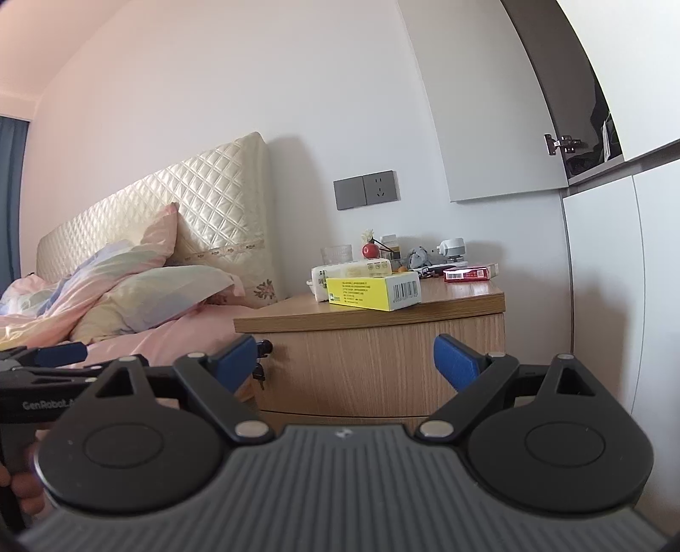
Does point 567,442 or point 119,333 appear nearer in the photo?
point 567,442

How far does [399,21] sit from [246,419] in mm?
1106

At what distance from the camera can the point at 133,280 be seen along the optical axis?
1.802 feet

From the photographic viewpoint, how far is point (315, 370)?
0.45 metres

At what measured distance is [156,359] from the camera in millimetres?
416

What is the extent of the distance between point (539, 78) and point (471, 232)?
519 mm

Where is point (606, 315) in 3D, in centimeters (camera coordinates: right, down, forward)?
(58.7, 11.9, 52.5)

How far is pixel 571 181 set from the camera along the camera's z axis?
0.66 metres

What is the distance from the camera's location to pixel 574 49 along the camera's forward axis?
607 millimetres

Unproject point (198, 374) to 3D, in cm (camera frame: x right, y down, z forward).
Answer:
(-4.0, 3.1, 7.6)

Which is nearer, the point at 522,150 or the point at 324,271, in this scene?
the point at 324,271

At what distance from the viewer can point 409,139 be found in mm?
822

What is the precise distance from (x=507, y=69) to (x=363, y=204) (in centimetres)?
60.1

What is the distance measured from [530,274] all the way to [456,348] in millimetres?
801

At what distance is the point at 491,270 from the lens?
485 mm

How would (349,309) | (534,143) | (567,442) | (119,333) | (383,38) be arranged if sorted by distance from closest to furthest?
(567,442)
(349,309)
(119,333)
(534,143)
(383,38)

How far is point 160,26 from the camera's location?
3.464ft

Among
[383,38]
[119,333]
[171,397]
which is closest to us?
[171,397]

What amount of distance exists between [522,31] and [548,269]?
0.73 meters

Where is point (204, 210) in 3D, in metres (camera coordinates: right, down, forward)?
(-0.411, -0.153, 0.850)

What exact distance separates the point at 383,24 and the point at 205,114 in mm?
701

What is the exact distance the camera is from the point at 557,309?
2.423 feet
